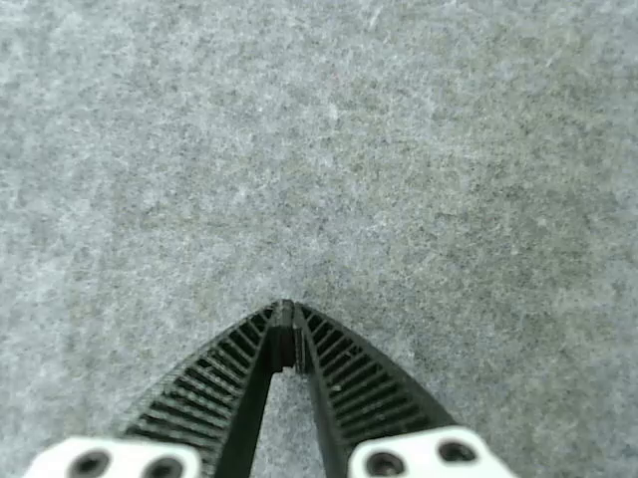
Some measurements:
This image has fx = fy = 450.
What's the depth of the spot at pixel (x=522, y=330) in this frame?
13 cm
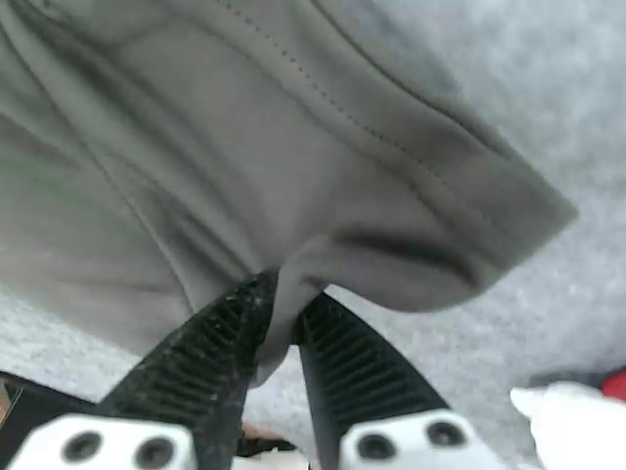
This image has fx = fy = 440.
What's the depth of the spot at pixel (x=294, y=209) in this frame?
13 cm
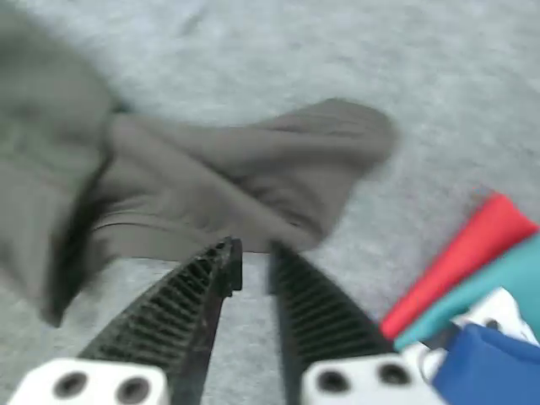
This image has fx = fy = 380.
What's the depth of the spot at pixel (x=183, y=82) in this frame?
21 cm
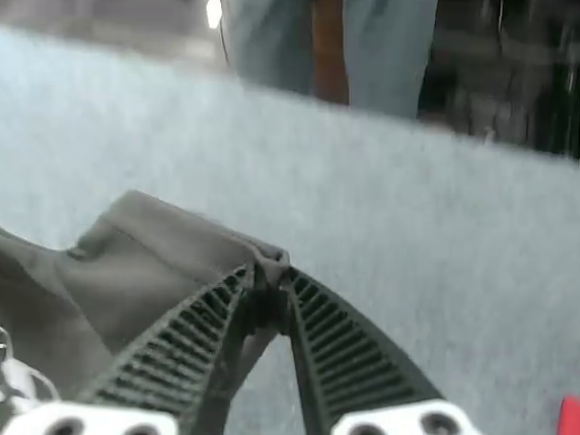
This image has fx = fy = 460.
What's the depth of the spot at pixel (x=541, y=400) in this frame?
30 cm
